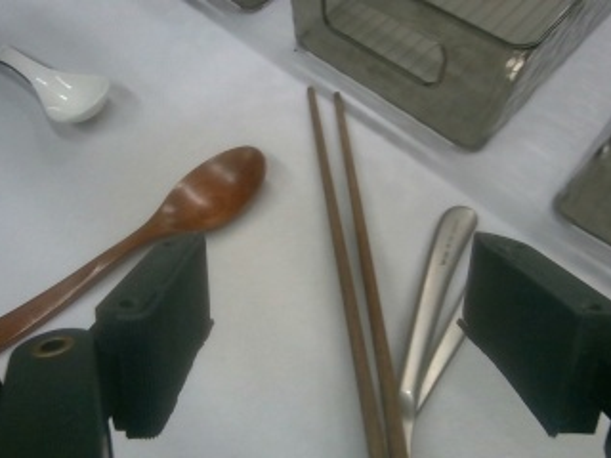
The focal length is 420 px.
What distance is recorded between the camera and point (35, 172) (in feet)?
0.86

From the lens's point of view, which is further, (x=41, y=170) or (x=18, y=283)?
(x=41, y=170)

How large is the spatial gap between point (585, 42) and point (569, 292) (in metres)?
0.28

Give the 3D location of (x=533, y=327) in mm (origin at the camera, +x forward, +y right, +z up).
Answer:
(80, 44, -19)

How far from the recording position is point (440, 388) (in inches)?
7.52

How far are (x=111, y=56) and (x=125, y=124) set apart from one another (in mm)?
70

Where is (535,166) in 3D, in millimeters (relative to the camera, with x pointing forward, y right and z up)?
(238, 131, 35)

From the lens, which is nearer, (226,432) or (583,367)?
(583,367)

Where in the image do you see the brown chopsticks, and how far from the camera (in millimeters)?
(363, 239), 219 millimeters

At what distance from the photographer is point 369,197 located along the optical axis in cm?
23.7

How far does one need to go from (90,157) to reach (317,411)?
0.21 m

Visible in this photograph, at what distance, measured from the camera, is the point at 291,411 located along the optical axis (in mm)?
192

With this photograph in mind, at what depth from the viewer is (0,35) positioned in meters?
0.32

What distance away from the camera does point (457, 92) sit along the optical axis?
21.4 cm

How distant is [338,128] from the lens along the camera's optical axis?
25.6 centimetres

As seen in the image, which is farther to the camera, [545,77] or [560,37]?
[545,77]

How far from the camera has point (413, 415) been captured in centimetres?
17.9

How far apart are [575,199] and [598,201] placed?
0.01 meters
